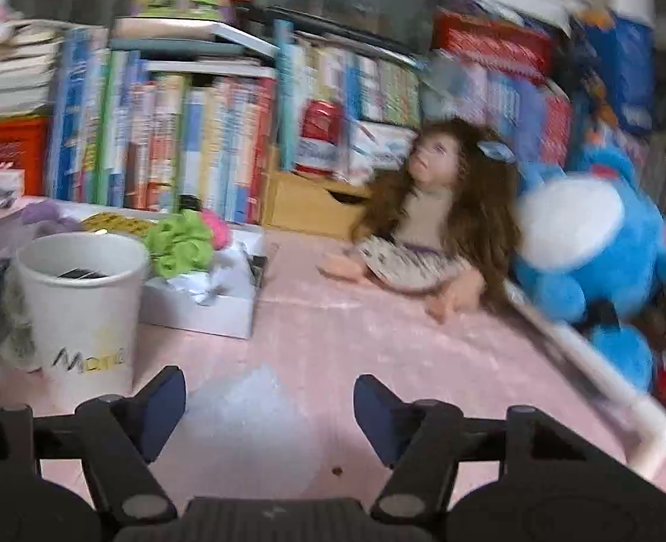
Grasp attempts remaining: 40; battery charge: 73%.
[request] For my depth test, please say which of the surface at column 511, row 272 and the white box seen at column 216, row 311 is the farther object.
[reply] surface at column 511, row 272
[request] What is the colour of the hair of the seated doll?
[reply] The doll's hair is brown.
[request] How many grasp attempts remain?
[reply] 40 grasp attempts
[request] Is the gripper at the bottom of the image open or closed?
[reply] The gripper is open.
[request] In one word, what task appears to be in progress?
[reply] Unclear
[request] Please report the distance between the lens and the surface at column 136, row 150. In millimetres, please. Number only.
[reply] 641
